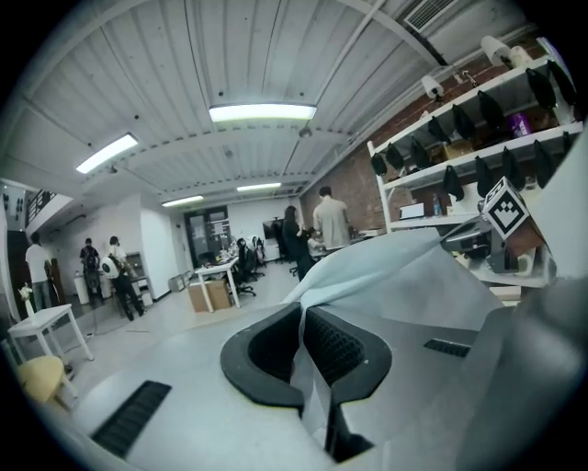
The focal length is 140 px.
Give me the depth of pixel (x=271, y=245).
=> around 16.9 ft
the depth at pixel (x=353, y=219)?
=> around 9.2 ft
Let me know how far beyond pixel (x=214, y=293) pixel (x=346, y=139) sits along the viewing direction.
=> around 1.2 ft
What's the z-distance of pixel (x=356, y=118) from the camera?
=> around 6.2 ft
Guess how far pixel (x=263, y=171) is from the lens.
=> around 11.5 ft
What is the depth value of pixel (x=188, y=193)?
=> around 10.6 ft
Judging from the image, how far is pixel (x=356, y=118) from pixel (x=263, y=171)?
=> around 8.4 ft
